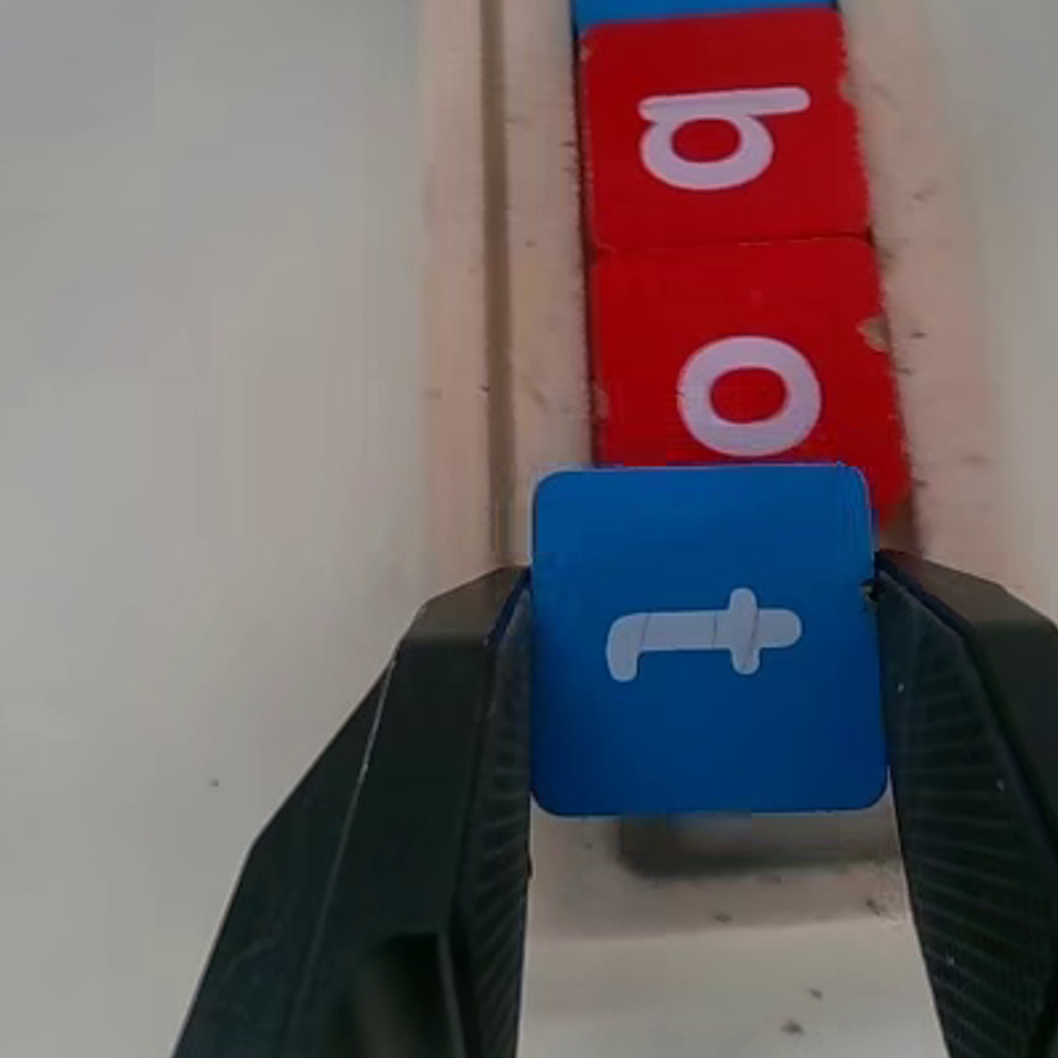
Operator: I'm curious how wide the red block at (715, 115) is. Report lengths in inches. Answer in JSON.
Robot: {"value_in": 1.2}
Operator: Depth reading at the red block at (715, 115), in inches? Answer in JSON.
Robot: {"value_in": 4.6}
